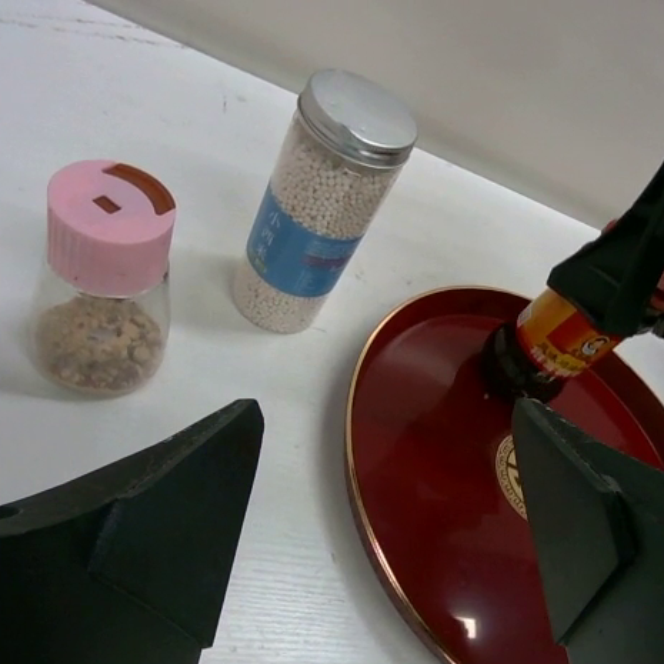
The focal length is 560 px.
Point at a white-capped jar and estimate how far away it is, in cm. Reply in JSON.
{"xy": [350, 139], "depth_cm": 25.0}
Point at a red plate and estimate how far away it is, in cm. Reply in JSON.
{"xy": [433, 486], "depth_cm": 33.9}
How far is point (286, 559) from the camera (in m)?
0.278
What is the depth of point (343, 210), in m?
0.279
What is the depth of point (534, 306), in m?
0.378
